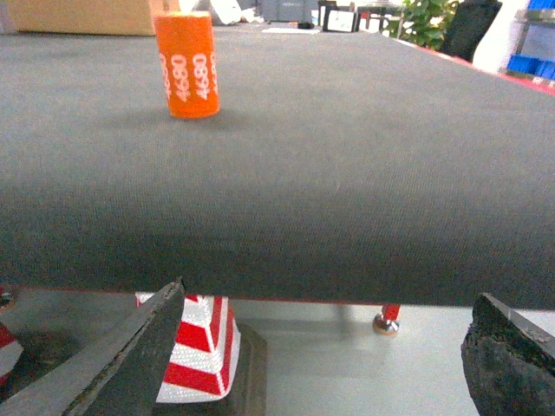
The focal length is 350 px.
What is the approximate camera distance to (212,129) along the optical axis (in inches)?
11.27

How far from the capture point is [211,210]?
206 millimetres

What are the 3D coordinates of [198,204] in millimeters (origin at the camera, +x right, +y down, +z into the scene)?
(-51, -7, 207)

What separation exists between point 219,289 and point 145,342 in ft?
0.476

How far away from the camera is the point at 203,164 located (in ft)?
0.758

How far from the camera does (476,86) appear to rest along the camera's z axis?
47.4cm

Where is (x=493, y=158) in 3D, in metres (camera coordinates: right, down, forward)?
(0.151, -0.042, 0.249)

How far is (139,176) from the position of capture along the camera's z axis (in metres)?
0.220

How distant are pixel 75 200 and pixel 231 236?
0.097 meters

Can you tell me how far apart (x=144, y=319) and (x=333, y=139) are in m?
0.224

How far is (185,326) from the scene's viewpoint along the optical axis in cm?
68.9

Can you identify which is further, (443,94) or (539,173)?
(443,94)

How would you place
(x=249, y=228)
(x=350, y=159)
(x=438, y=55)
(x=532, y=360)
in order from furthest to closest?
(x=438, y=55)
(x=350, y=159)
(x=249, y=228)
(x=532, y=360)

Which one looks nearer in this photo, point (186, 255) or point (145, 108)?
point (186, 255)

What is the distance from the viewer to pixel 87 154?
239 millimetres

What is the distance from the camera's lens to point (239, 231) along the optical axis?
204 mm

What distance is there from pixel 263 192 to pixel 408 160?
106 millimetres

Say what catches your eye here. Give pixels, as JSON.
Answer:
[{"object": "blue container", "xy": [529, 65]}]
